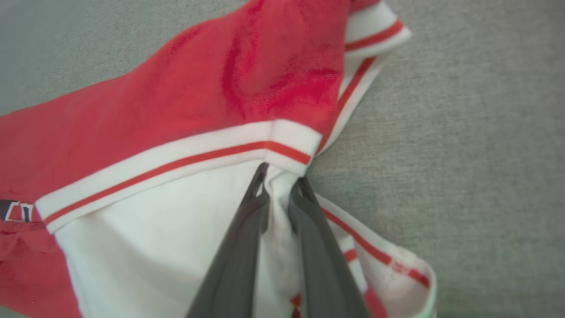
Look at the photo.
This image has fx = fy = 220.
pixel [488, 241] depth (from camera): 7.8 centimetres
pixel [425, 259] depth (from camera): 8.2 centimetres
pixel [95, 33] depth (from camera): 16.4 centimetres
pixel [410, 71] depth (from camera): 9.4 centimetres
